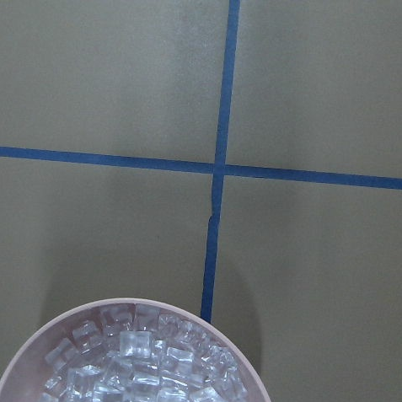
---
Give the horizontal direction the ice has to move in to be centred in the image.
right

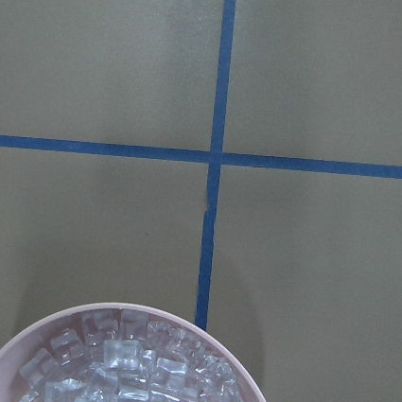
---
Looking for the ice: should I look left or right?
left

